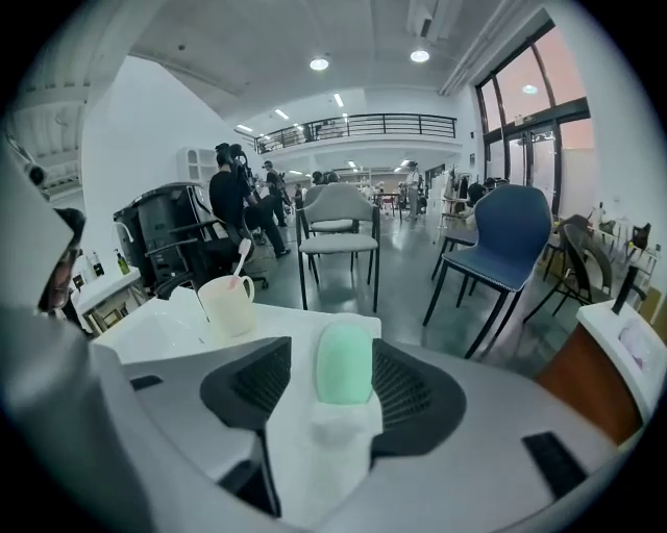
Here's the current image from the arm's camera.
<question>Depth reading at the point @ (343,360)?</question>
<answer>~14.9 centimeters.</answer>
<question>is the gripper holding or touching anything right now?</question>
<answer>it has a pale green, rounded object between its two black fingers, though it's hard to tell if it's gripped yet.</answer>
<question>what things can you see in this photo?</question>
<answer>there are several chairs, a cup with a toothbrush in it, a pale green rounded object, white tables, some people, big windows and a balcony with a black railing.</answer>
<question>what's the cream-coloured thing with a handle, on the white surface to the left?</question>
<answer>it's a cup or mug.</answer>
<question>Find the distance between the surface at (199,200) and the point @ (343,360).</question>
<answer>~191.8 centimeters.</answer>
